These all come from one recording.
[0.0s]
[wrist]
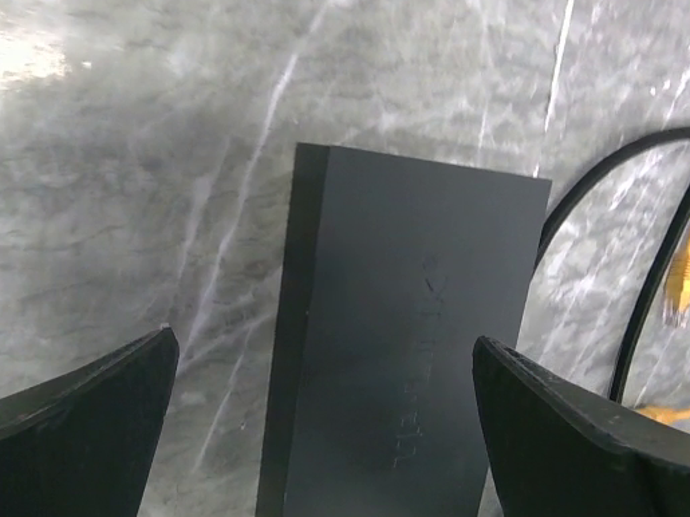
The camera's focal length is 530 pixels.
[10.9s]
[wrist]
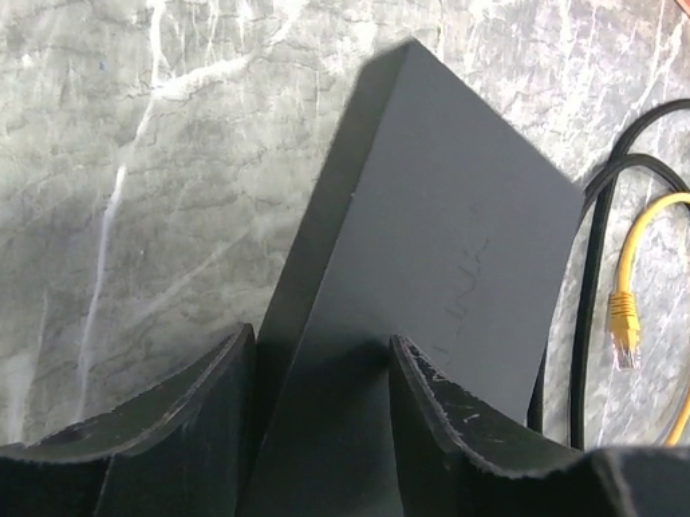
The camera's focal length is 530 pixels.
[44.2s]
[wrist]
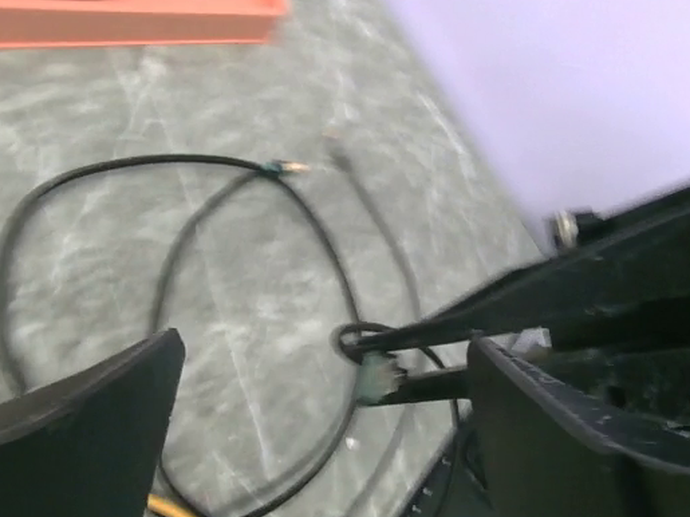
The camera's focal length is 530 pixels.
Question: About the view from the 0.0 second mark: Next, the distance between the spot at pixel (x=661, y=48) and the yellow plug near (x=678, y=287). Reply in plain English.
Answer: The distance is about 13.5 cm.

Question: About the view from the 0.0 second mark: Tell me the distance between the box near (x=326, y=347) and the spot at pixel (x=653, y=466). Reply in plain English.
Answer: Looks like 12.1 cm.

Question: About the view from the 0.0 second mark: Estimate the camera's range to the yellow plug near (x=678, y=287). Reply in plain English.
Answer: 30.4 cm from the camera.

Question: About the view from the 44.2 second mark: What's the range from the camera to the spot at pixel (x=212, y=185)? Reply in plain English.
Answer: About 44.5 cm.

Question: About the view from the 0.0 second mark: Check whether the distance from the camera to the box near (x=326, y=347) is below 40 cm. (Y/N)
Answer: Y

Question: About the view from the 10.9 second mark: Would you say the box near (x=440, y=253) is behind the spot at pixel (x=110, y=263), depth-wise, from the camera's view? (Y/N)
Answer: Y

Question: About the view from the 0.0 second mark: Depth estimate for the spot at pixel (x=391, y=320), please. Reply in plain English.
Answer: Somewhere near 18.4 cm.

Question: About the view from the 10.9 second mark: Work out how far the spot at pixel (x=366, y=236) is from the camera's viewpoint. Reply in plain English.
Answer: Roughly 14.6 cm.

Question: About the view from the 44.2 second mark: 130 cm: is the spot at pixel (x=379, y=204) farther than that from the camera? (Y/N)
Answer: N

